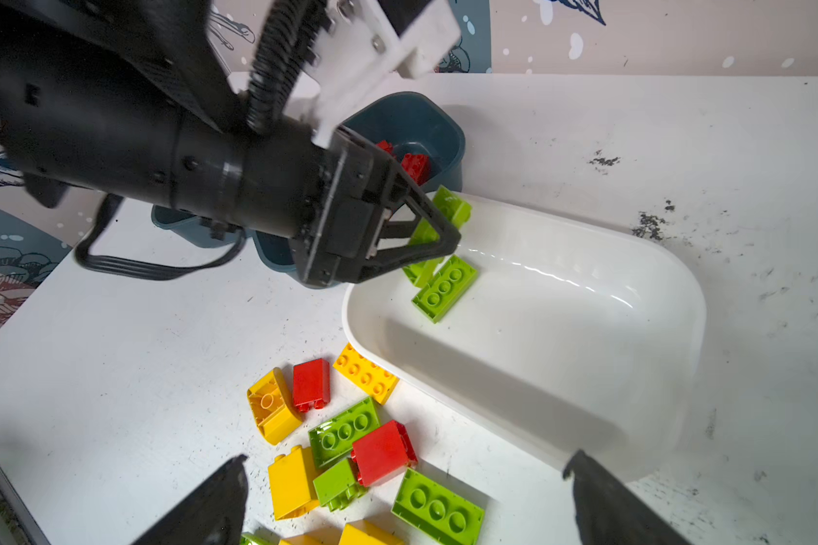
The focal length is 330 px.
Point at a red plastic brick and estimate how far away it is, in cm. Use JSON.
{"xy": [381, 454], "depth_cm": 25.3}
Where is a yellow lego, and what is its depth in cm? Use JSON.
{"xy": [375, 381], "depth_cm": 30.4}
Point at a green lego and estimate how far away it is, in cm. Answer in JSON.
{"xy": [429, 506], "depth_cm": 24.4}
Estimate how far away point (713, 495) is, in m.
0.213
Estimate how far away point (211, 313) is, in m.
0.410
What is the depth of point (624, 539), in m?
0.070
